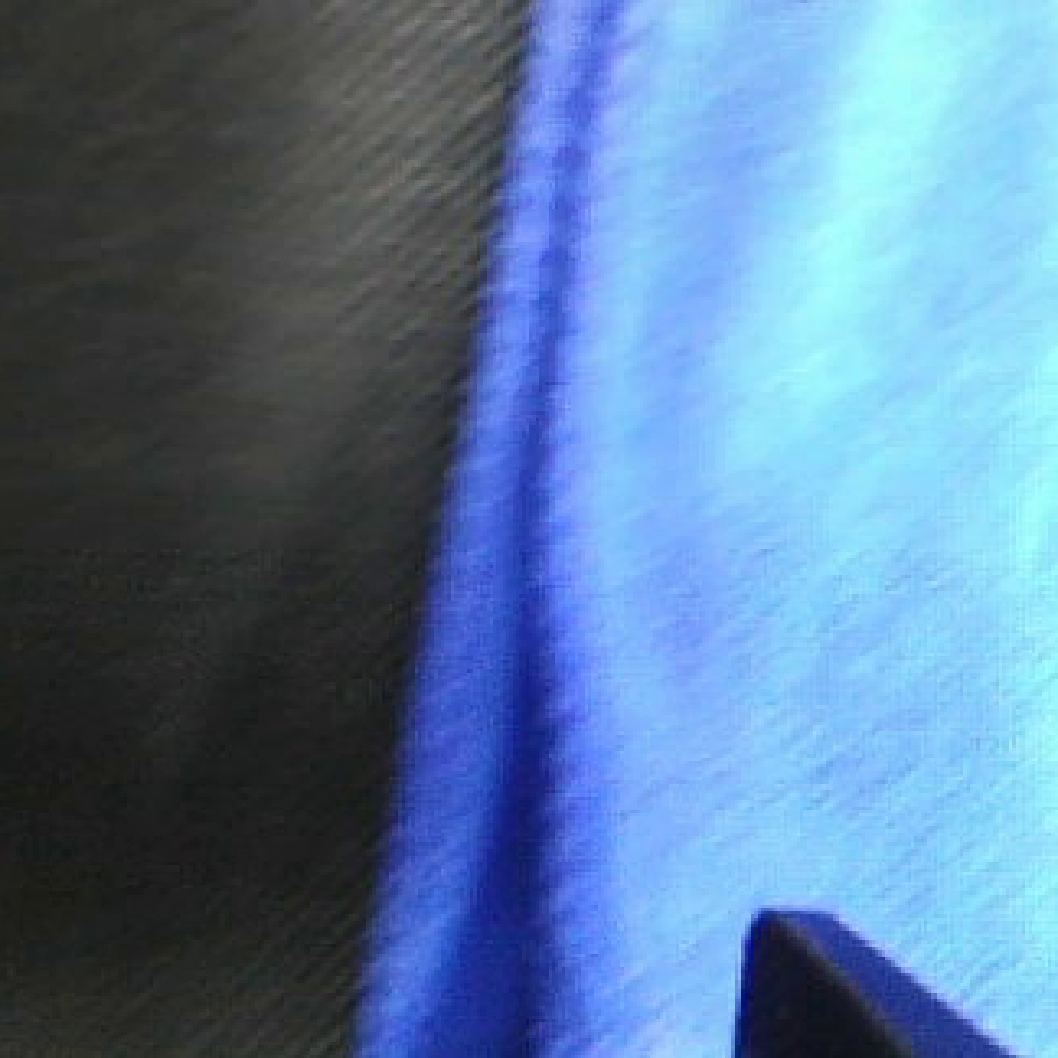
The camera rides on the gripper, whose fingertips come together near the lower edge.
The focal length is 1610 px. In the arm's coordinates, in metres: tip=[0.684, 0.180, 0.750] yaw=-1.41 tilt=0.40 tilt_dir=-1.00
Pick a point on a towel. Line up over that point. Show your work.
Towel: pixel (906, 573)
Where the gripper would land: (240, 928)
Error right in the image ≈ 0.067 m
Error up in the image ≈ 0.029 m
Image right, in the arm's axes = (cos(yaw), sin(yaw)) = (cos(-1.41), sin(-1.41)) = (0.160, -0.987)
Image up, in the arm's axes = (-sin(yaw), cos(yaw)) = (0.987, 0.160)
Move = error right · image right + error up · image up = 0.067 · (0.160, -0.987) + 0.029 · (0.987, 0.160) = (0.039, -0.061) m
Goal = tip + move = (0.684, 0.180) + (0.039, -0.061) = (0.723, 0.119) m
Length of the move = √(0.039² + (-0.061)²) = 0.072 m
Lined up before the move (within 0.02 m)? 0.072 ≥ 0.02, so no
